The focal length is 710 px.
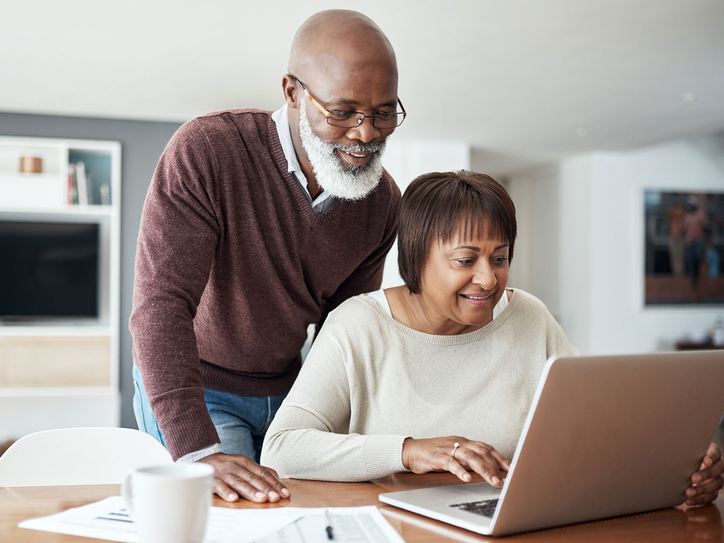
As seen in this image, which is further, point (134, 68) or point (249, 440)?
point (134, 68)

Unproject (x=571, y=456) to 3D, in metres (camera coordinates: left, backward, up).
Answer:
(-0.23, -0.78, -0.20)

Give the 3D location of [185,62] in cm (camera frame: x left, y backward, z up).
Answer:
(102, -405, 121)

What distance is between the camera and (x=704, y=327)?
23.3 ft

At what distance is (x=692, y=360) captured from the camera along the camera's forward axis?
32.6 inches

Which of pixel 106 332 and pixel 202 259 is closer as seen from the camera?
pixel 202 259

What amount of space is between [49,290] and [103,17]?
8.68ft

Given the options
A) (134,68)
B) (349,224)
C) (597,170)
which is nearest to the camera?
(349,224)

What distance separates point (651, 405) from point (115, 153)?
5162 millimetres

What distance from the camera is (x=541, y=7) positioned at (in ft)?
10.8

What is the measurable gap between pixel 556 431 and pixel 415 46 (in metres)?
3.33

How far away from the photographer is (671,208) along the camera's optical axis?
712cm

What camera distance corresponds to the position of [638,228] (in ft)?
23.2

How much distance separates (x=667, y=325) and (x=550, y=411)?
6.95 m

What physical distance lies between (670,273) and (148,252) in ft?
22.3

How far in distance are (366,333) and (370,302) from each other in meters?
0.08

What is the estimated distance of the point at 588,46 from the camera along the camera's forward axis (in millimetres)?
3811

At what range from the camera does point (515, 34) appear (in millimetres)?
3623

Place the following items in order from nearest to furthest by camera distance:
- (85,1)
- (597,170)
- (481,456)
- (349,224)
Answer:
(481,456) → (349,224) → (85,1) → (597,170)

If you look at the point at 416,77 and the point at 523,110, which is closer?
the point at 416,77

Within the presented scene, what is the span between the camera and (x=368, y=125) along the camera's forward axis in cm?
125

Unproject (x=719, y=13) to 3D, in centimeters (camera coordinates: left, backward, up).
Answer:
(-172, -345, 124)

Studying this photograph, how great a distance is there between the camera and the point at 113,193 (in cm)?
535
